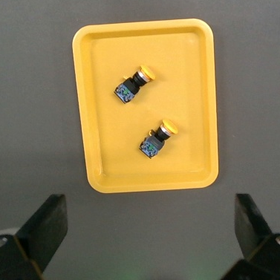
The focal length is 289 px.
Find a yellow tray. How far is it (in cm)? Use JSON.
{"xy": [103, 72], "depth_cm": 57.6}
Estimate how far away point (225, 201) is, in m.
0.617
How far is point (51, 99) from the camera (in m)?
0.588
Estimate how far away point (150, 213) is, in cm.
62.4
